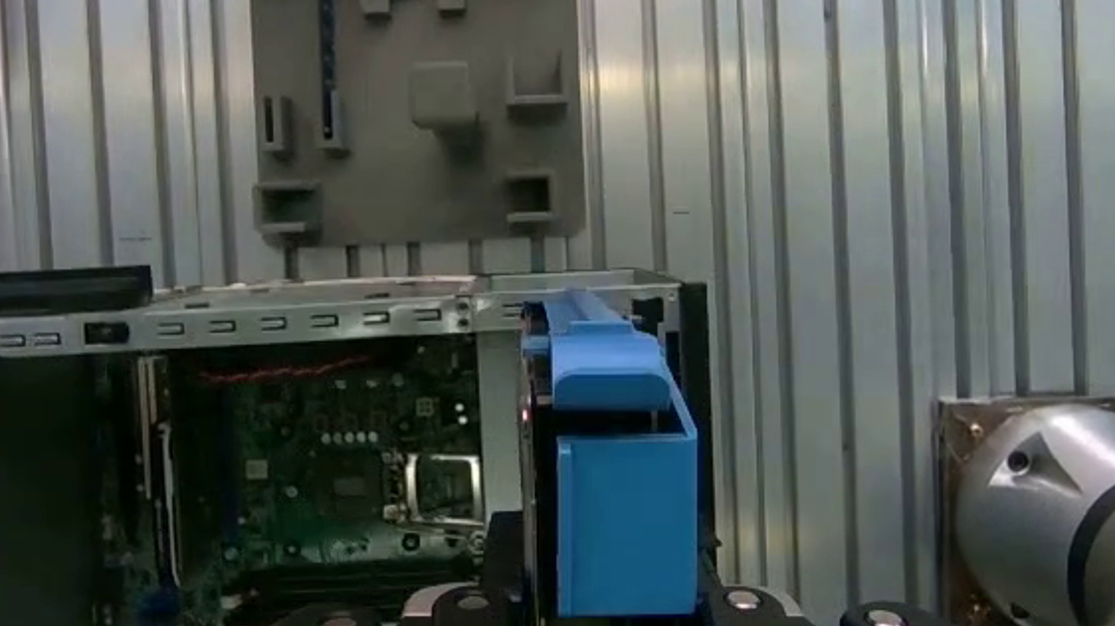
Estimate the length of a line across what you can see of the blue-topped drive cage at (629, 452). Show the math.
True size ≈ 2.3 cm
Opposite edges: (539, 463), (696, 444)
Apparent size = √((696 - 539)² + (463 - 444)²) = 158 px
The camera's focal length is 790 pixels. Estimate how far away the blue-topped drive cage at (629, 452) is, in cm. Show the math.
Distance from the camera = focal length × true size / apparent size = 790 × 2.3 / 158 = 11.5 cm
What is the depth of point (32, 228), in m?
0.507
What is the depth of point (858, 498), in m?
0.521
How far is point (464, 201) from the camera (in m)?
0.504
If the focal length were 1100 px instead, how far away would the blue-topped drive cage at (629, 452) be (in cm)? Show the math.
Distance from the camera = focal length × true size / apparent size = 1100 × 2.3 / 158 = 16.0 cm
